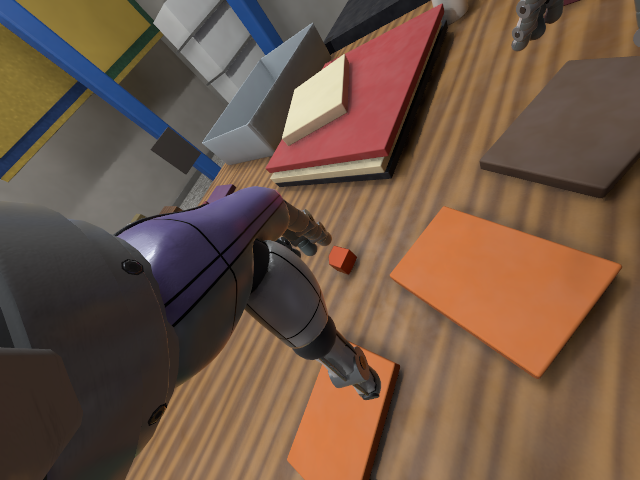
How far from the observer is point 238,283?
0.072 meters

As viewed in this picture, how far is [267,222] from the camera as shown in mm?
105

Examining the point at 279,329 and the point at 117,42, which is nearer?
the point at 279,329

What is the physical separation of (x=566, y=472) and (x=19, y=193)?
15.306ft

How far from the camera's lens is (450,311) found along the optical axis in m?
0.343

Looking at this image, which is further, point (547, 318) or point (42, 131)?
point (42, 131)

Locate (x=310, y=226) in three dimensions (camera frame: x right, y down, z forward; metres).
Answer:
(-0.007, -0.010, 0.178)

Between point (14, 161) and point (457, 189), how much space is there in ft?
12.636

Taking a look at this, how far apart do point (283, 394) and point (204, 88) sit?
5151 mm

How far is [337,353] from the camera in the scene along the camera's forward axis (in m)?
0.115

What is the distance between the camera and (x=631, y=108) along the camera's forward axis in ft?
1.122

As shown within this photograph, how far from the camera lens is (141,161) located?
3.669 m

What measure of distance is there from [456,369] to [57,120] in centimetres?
396.5

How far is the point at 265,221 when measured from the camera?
104 mm

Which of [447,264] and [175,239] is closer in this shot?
[175,239]

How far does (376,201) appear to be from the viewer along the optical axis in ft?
1.851

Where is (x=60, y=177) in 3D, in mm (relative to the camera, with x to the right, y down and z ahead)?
(-3303, -795, 3075)

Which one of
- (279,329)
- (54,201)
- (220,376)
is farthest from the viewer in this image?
(54,201)

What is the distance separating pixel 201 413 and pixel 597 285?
0.737 meters

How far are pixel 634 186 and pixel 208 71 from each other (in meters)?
3.381

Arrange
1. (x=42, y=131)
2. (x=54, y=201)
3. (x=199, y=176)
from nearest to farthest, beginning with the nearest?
1. (x=42, y=131)
2. (x=54, y=201)
3. (x=199, y=176)

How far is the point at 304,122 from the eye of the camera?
726 mm

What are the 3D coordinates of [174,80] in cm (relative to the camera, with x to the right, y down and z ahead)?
(-233.6, -256.0, 387.9)
